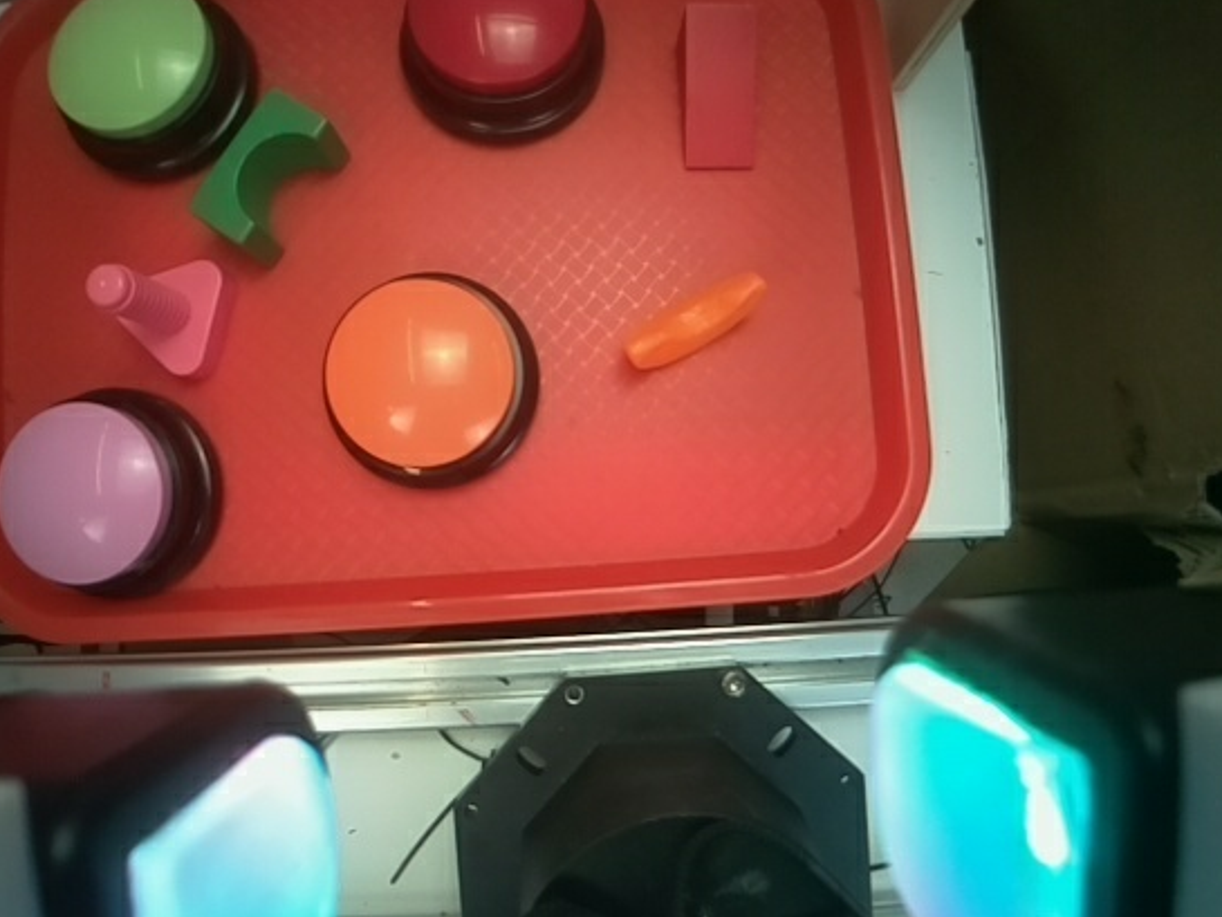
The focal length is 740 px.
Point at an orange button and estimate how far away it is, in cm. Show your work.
Position in the image: (424, 375)
Opposite edges: (323, 381), (537, 381)
Size in the image = 537 - 323 = 214 px
Physical size: about 8.2 cm
Depth = focal length * physical size / size in the image = 740 * 8.2 / 214 = 28.4 cm
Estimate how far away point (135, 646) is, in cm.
30.8
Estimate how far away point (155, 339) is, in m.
0.301
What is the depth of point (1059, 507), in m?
0.369
